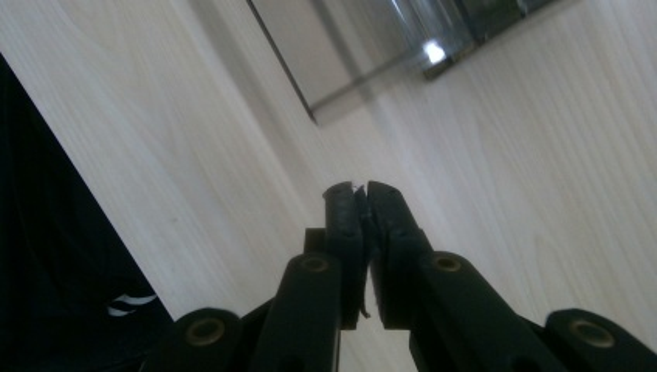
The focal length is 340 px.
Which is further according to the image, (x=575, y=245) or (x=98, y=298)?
(x=98, y=298)

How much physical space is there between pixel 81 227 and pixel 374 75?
28.8 cm

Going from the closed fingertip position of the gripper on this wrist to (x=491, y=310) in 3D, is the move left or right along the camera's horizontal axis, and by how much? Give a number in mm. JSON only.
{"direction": "right", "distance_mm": 19}

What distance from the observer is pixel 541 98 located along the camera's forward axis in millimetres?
235

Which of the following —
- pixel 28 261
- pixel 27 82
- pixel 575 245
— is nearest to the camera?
pixel 27 82

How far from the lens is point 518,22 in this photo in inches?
8.88

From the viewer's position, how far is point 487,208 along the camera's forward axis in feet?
0.79

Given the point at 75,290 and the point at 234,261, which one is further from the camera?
the point at 75,290

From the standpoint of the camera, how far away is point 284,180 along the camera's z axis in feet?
0.76

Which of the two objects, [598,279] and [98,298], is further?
[98,298]

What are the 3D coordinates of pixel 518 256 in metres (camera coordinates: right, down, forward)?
(0.140, 0.052, 0.247)

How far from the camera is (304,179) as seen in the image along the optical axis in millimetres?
233

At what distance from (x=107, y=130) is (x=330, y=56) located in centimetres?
15.8

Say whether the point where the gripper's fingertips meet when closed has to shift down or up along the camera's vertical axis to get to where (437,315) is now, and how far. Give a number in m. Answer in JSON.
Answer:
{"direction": "down", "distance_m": 0.017}

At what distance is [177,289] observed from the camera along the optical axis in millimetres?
237

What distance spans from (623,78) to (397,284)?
10.56 inches

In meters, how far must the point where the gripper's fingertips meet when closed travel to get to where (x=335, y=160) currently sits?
0.12

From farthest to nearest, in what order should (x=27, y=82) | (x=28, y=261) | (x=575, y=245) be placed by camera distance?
(x=28, y=261) → (x=575, y=245) → (x=27, y=82)

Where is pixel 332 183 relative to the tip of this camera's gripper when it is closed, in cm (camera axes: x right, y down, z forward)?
(-0.6, -0.8, 12.2)

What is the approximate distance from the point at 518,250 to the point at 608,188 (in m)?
0.08

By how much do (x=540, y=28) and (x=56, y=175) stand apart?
0.40 meters

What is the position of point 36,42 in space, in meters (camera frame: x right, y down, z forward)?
(-0.188, -0.093, 0.217)

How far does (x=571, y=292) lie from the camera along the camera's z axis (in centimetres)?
25.2

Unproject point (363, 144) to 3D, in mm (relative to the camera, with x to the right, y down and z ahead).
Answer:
(24, -28, 233)

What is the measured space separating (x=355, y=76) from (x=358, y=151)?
50 mm

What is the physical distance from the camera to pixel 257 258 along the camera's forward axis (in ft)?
0.78

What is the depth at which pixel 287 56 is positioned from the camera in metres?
0.23
